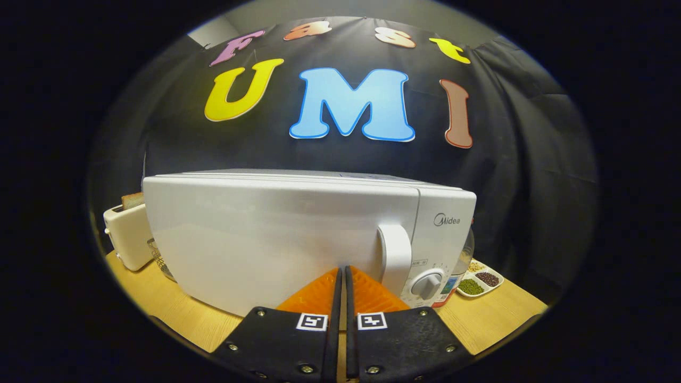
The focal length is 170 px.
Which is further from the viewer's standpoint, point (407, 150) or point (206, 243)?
point (407, 150)

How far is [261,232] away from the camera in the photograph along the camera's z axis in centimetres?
12.1

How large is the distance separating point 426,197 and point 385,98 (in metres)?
0.431

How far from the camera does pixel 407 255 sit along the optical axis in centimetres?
10.7

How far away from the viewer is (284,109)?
0.419 metres

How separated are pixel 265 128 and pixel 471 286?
2.245 ft

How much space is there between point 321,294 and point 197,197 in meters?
0.135

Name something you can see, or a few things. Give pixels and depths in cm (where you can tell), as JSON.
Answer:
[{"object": "handle", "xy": [396, 256], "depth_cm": 10.6}, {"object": "big white microwave", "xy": [298, 234], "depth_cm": 12.4}, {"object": "toaster", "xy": [128, 234]}]

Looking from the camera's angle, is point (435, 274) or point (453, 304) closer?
point (435, 274)

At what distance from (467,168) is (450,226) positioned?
1.587 ft

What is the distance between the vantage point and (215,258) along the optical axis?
0.401 feet

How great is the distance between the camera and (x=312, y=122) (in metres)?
0.426

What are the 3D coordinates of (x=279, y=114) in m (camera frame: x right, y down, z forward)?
(-0.188, -0.278, 0.421)

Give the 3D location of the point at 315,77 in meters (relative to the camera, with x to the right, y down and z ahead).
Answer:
(-0.089, -0.424, 0.403)

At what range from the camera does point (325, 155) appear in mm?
445

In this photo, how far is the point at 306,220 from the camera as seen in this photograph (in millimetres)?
122

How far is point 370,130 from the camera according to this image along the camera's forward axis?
427mm

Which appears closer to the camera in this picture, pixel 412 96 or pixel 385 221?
pixel 385 221
